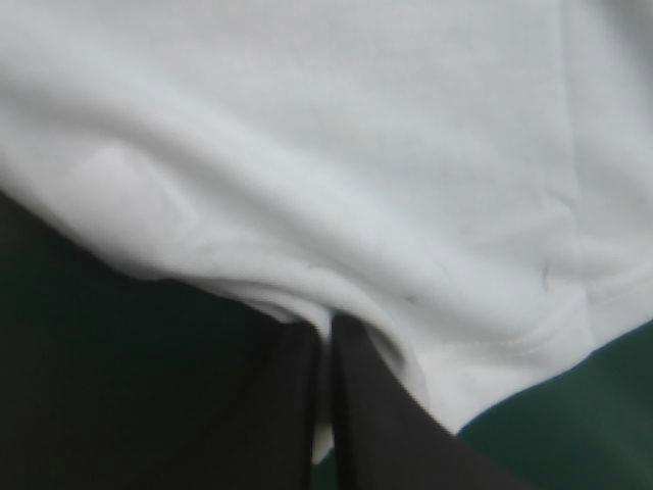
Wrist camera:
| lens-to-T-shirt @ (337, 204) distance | 4.6 in |
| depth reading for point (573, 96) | 5.3 in |
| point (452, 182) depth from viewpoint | 5.1 in |
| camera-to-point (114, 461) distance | 4.9 in |
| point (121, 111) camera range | 3.7 in |
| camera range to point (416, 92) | 4.8 in |
